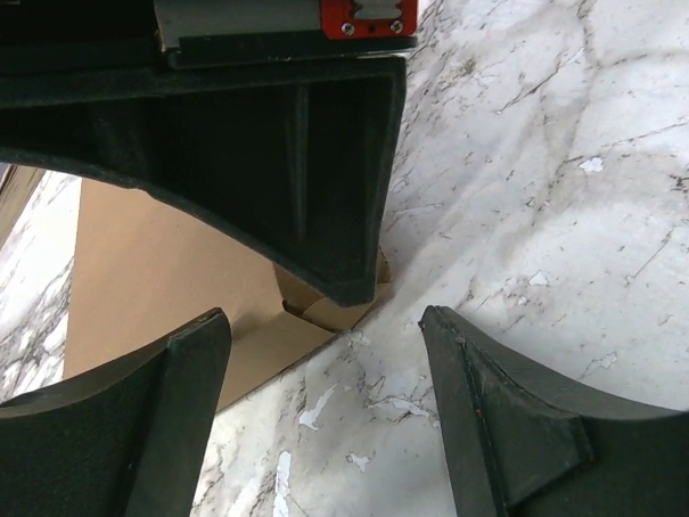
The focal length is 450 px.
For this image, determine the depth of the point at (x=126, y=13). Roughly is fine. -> 8 centimetres
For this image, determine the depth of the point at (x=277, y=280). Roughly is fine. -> 15 centimetres
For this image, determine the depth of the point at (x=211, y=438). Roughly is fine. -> 19 centimetres
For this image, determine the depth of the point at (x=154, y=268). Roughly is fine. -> 20 centimetres
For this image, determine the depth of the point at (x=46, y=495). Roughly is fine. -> 6 centimetres
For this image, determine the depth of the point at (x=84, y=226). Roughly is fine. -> 26 centimetres
